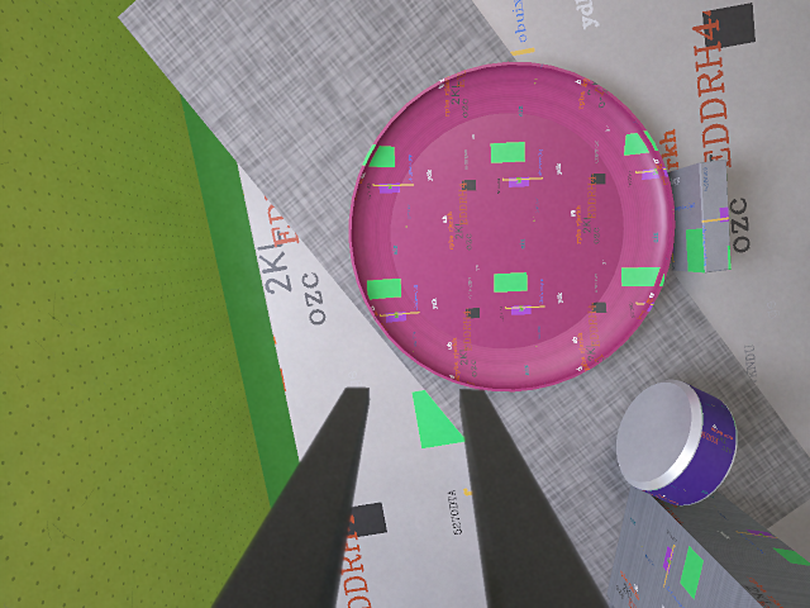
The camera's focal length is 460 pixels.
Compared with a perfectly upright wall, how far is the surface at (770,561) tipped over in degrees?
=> ~0°
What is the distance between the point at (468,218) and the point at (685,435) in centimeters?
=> ~21.3 centimetres
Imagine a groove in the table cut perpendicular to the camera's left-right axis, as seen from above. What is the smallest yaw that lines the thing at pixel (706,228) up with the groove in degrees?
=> ~10°
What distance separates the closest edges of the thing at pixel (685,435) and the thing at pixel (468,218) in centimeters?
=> ~4.0 centimetres
